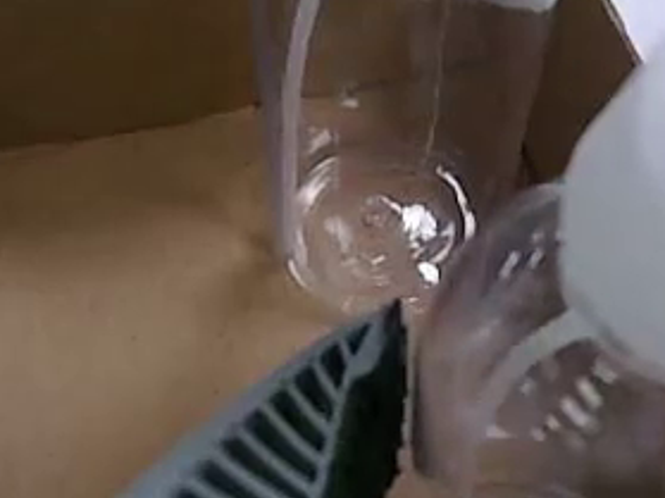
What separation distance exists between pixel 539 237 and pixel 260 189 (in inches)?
5.32

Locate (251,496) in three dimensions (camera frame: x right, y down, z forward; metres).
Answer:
(-0.007, 0.022, 0.101)

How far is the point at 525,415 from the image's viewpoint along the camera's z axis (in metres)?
0.10

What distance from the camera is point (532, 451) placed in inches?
3.85

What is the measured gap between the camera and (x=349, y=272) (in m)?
0.20

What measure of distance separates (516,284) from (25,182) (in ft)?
0.50

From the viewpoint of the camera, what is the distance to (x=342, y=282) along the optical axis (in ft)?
0.66

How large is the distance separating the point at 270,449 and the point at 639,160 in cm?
4.7

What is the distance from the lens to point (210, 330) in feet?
0.68

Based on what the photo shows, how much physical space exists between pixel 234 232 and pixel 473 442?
0.404ft

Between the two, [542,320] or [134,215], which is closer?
[542,320]

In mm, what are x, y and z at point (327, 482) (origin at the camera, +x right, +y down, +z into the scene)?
(0, 22, 103)

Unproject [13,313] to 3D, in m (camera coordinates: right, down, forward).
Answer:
(-0.057, 0.011, 0.209)

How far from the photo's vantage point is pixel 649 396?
0.300ft

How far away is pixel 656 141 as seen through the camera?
7.9 cm

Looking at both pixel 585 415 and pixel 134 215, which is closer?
pixel 585 415

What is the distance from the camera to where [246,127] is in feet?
0.76

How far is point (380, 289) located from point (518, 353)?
10.7cm

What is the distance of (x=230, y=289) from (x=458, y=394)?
0.376 ft

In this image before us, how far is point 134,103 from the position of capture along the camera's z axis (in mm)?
224
